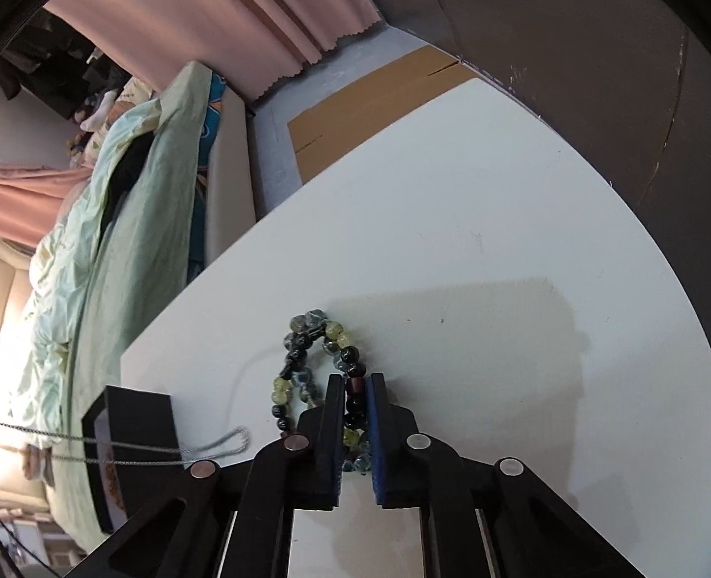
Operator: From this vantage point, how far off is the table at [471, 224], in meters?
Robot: 0.129 meters
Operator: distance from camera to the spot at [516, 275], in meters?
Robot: 0.112 meters
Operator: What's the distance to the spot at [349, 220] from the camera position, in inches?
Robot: 6.5 inches
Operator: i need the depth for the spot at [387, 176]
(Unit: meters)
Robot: 0.161 meters
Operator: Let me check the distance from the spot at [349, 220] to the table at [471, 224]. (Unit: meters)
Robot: 0.067 meters
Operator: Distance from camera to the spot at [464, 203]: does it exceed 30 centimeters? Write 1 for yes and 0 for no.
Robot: 0
